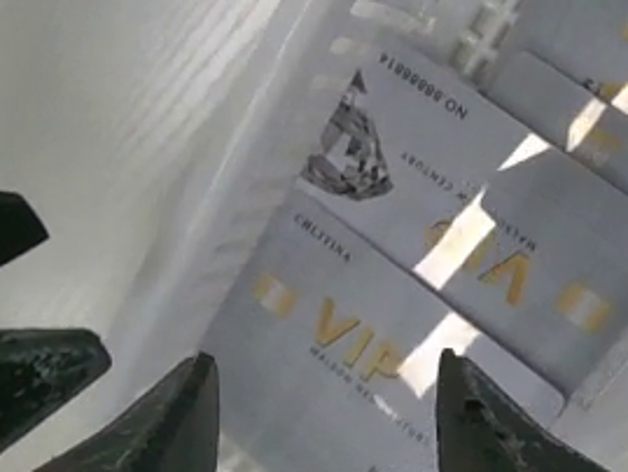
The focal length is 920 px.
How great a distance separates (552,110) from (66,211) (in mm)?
146

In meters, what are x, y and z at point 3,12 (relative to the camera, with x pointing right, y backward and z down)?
(-0.091, -0.273, -0.066)

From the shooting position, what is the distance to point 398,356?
0.228 meters

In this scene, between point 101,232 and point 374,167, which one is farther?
point 101,232

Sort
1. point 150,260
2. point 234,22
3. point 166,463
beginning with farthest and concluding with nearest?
point 150,260
point 234,22
point 166,463

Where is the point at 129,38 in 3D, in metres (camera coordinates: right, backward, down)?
(-0.051, -0.256, -0.054)

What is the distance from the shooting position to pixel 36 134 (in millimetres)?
275

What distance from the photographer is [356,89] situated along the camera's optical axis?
0.228m

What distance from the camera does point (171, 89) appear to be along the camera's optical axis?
25.2 centimetres

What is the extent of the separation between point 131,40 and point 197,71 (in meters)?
0.023

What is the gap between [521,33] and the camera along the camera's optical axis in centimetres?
20.9

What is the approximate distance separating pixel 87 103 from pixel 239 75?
5.1 cm

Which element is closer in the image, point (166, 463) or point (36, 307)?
point (166, 463)

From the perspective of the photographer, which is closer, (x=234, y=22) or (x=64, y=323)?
(x=234, y=22)

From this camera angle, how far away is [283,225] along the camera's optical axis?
0.792ft

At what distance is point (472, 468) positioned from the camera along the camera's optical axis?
0.107m

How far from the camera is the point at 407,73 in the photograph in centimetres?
22.1

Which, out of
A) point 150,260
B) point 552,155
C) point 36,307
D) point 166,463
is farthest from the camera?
point 36,307

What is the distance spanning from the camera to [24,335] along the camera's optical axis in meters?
0.170

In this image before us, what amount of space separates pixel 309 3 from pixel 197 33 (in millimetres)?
34

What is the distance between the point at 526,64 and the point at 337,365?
3.47 inches

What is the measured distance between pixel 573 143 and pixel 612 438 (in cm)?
7.0

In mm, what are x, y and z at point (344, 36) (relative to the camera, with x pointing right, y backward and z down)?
(8, -228, -49)
